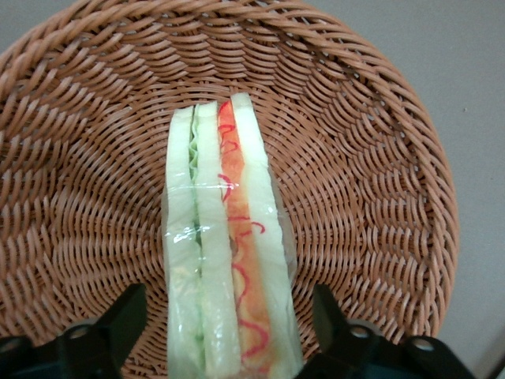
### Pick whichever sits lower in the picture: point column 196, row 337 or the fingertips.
Point column 196, row 337.

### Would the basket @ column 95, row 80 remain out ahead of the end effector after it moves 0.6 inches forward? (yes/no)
Yes.

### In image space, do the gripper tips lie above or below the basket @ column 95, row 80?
Below.

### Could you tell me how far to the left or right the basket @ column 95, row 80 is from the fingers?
Left: 8.1 centimetres.

